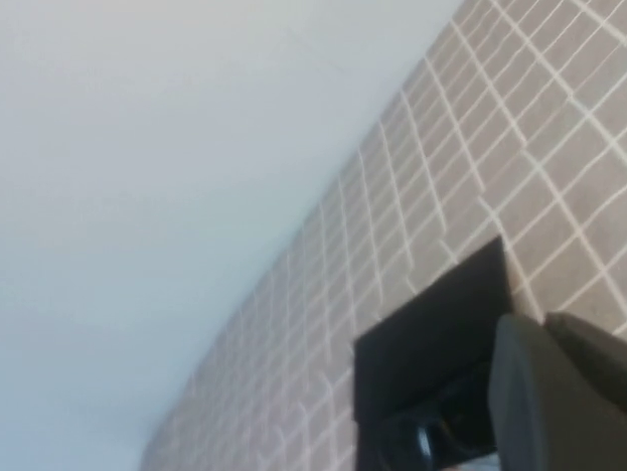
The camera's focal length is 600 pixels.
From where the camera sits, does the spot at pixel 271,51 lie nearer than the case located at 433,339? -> no
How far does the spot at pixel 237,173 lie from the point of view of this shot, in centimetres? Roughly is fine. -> It's about 85cm away.
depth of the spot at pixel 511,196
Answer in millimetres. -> Depth: 473mm.
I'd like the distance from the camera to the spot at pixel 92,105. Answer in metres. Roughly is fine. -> The spot at pixel 92,105 sits about 0.78m away.
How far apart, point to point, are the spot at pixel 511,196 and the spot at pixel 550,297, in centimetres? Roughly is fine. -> ~11cm
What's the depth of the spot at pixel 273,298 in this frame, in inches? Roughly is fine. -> The depth is 35in.
